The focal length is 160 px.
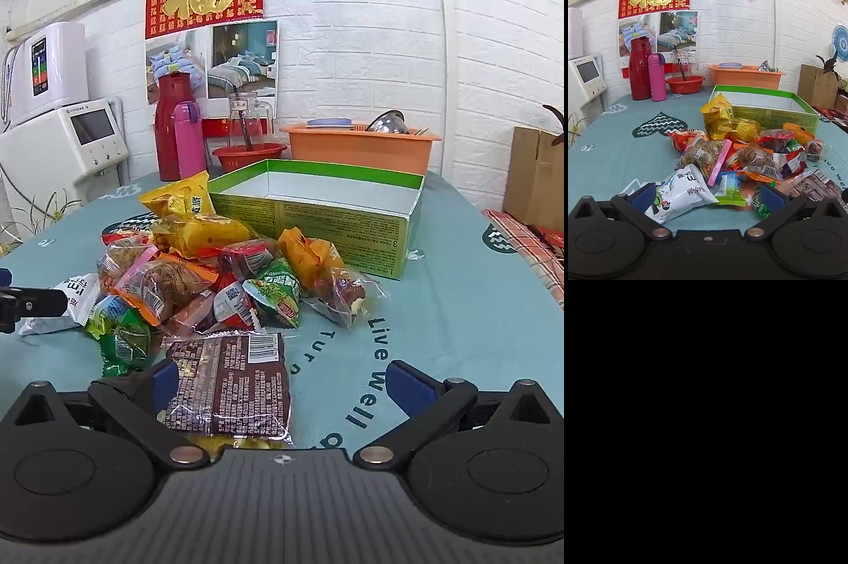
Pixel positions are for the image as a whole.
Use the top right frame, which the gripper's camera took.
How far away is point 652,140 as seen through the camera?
35.4cm

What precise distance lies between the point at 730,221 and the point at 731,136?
0.14m

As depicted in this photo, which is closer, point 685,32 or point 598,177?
point 598,177

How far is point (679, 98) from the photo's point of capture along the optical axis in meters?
0.63

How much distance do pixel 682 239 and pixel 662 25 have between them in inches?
32.52

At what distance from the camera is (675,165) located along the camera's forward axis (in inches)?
11.04

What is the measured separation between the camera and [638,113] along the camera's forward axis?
511mm

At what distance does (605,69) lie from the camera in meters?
0.66

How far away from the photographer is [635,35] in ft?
1.96

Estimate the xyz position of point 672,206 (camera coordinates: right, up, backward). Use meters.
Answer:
(-0.043, -0.080, -0.178)

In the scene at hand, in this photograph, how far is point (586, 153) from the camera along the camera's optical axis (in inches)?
12.38

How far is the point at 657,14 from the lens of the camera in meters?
0.56

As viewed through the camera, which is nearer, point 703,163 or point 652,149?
point 703,163

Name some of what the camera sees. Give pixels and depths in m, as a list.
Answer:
- counter [623,151]: 0.321 m
- orange basin [745,76]: 0.566 m

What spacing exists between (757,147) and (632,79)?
620 millimetres

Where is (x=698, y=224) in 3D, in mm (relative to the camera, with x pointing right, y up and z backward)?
(-11, -105, -181)

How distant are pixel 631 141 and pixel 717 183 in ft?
0.77

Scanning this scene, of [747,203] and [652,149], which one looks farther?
[652,149]
